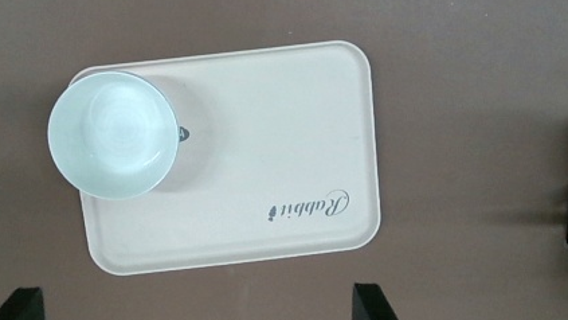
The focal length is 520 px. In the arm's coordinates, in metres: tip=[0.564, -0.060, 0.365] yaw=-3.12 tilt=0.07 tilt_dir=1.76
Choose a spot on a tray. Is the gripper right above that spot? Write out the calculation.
Tray: pixel (243, 160)
Spot straight below the gripper: (219, 104)
Error right in the image: about 0.023 m
Error up in the image: about -0.059 m
Image right, in the arm's axes = (cos(yaw), sin(yaw)) = (cos(-3.12), sin(-3.12)) = (-1.000, -0.022)
Image up, in the arm's axes = (-sin(yaw), cos(yaw)) = (0.022, -1.000)
Move = error right * image right + error up * image up = 0.023 * (-1.000, -0.022) + (-0.059) * (0.022, -1.000) = (-0.024, 0.058) m
Target = tip + move = (0.564, -0.060) + (-0.024, 0.058) = (0.540, -0.002) m
Distance to move = sqrt((-0.024)^2 + 0.058^2) = 0.063 m
Lined up (within 0.02 m)? 0.063 >= 0.02, so no
